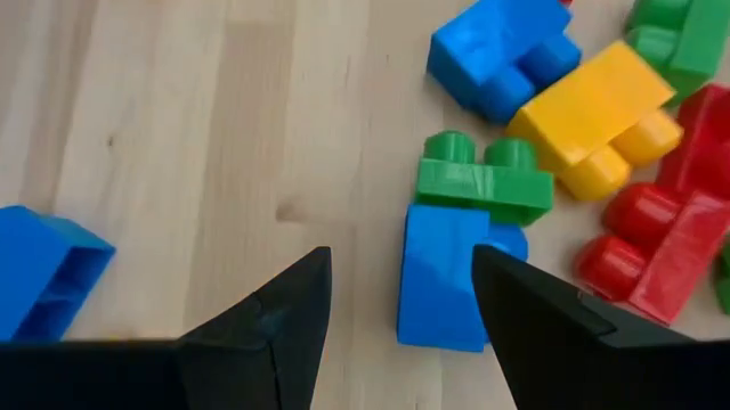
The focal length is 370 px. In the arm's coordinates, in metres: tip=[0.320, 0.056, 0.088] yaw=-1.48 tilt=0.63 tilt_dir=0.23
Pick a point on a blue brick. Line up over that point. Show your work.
Blue brick: at (443, 279)
Where the gripper would land: (401, 279)
Error right in the picture ≈ 0.019 m
Error up in the picture ≈ 0.000 m
Picture right, in the arm's axes = (cos(yaw), sin(yaw)) = (cos(-1.48), sin(-1.48)) = (0.091, -0.996)
Picture up, in the arm's axes = (-sin(yaw), cos(yaw)) = (0.996, 0.091)
Move = error right × picture right + error up × picture up = 0.019 × (0.091, -0.996) + 0.000 × (0.996, 0.091) = (0.002, -0.019) m
Target = tip + move = (0.320, 0.056) + (0.002, -0.019) = (0.322, 0.037) m
Distance to move = √(0.002² + (-0.019)²) = 0.019 m
Lined up before moving (within 0.02 m)? 0.019 < 0.02, so yes
